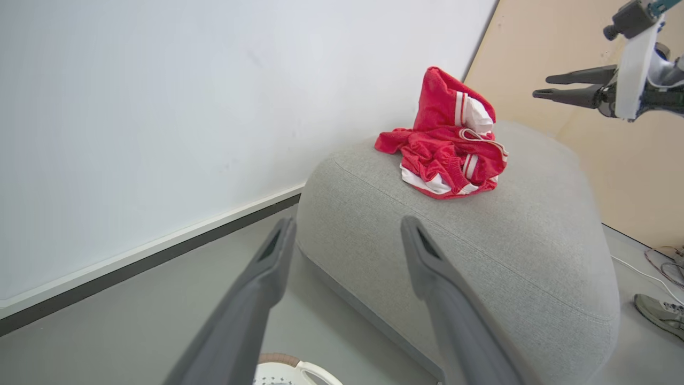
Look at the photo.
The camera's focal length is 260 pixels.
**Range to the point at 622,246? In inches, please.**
46.5 in

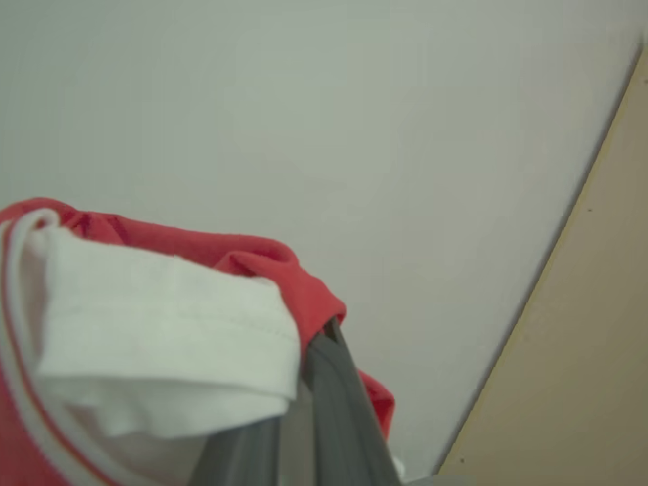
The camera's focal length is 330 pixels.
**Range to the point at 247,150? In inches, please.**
15.8 in

